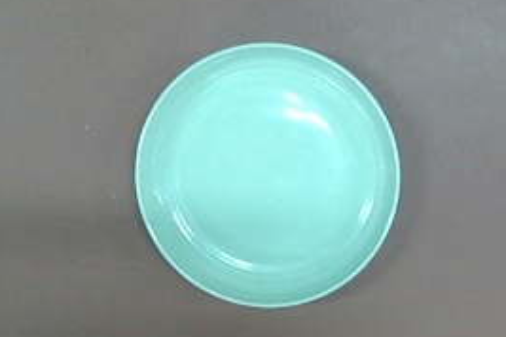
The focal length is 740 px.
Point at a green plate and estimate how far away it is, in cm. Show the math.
Position in the image: (266, 169)
Endpoints: (268, 44), (268, 307)
Span in the image = 307 − 44 = 263 px
Physical span ≈ 19.9 cm
Depth = focal length × physical span ÷ span in the image = 740 × 19.9 ÷ 263 = 56.0 cm
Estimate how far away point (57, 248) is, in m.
0.585
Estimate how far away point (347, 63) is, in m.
0.557
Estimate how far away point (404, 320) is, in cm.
59.1
